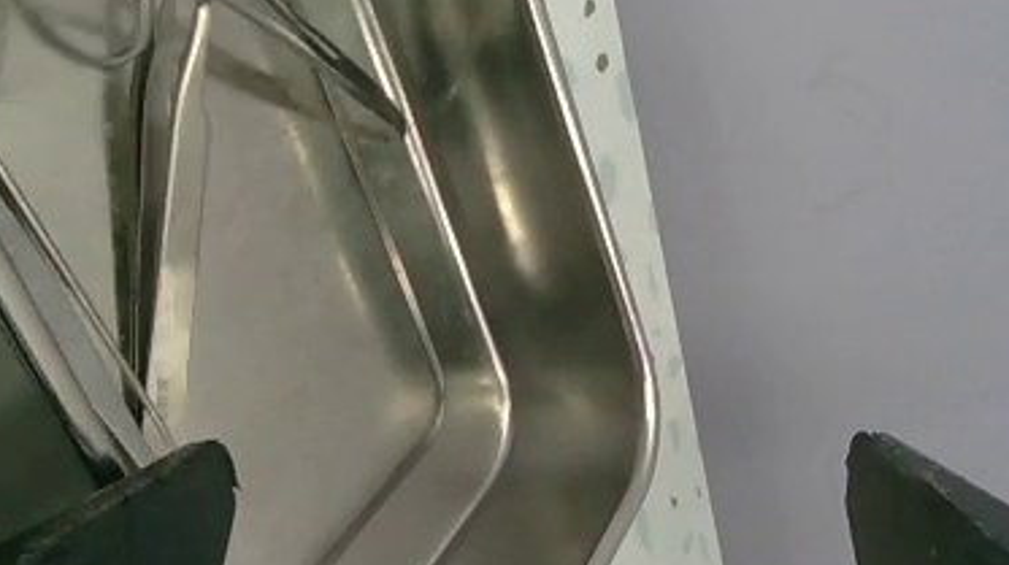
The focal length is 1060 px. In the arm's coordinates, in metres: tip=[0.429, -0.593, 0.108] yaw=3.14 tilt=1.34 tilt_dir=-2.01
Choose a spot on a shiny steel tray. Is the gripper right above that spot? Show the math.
Shiny steel tray: at (420, 374)
Spot straight below the gripper: (123, 472)
Error right in the image ≈ 0.087 m
Error up in the image ≈ 0.030 m
Image right, in the arm's axes = (cos(yaw), sin(yaw)) = (cos(3.14), sin(3.14)) = (-1.000, 0.002)
Image up, in the arm's axes = (-sin(yaw), cos(yaw)) = (-0.002, -1.000)
Move = error right × image right + error up × image up = 0.087 × (-1.000, 0.002) + 0.030 × (-0.002, -1.000) = (-0.087, -0.030) m
New position = tip + move = (0.429, -0.593) + (-0.087, -0.030) = (0.342, -0.623) m
Distance to move = √((-0.087)² + (-0.030)²) = 0.092 m
Lined up (within 0.02 m)? 0.092 ≥ 0.02, so no
